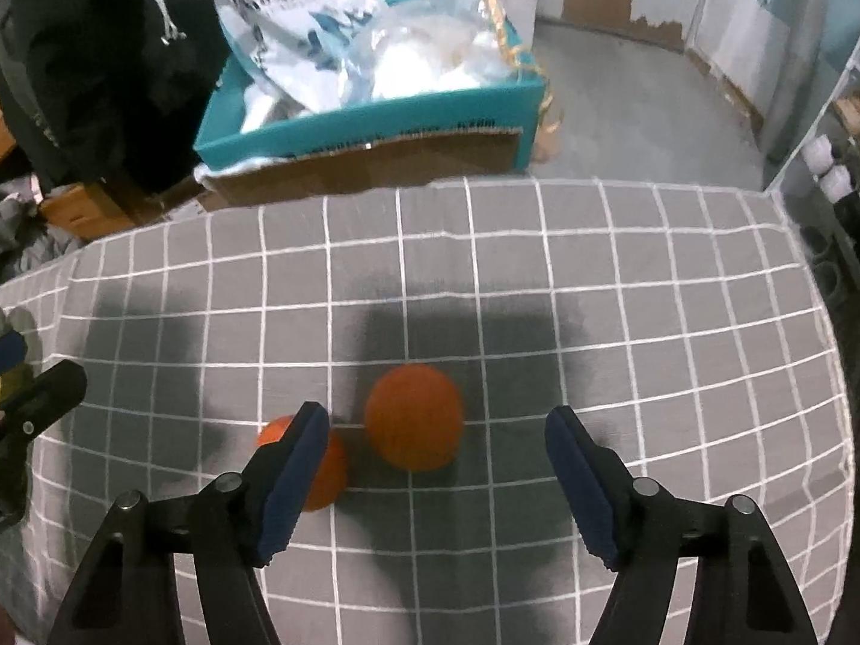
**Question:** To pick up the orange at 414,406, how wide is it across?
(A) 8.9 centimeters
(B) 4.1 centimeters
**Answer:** B

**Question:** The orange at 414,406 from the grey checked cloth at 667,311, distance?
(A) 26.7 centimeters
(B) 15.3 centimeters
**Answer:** B

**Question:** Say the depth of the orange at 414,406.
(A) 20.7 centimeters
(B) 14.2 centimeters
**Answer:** B

